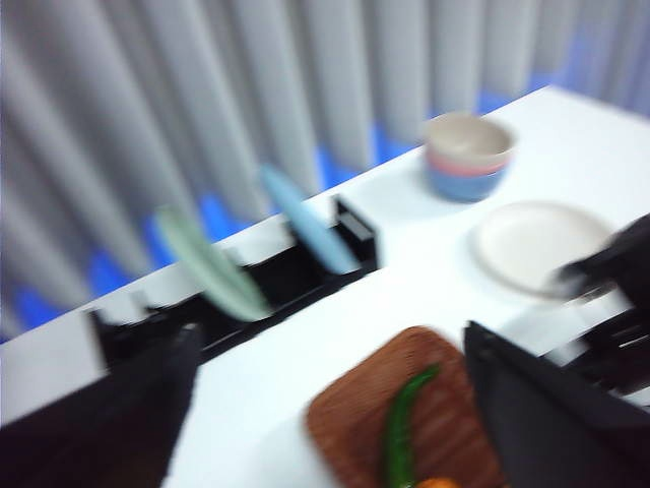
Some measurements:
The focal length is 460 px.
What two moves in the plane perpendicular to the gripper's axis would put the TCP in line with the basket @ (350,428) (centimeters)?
The gripper should go 2.1 centimeters to the right and 31.1 centimeters down.
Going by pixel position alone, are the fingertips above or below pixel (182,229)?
In the picture, the fingertips are below pixel (182,229).
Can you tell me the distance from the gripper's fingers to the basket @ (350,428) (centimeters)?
My estimate: 43.8 centimeters.
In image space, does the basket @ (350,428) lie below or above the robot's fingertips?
The basket @ (350,428) appears below the robot's fingertips in the picture.
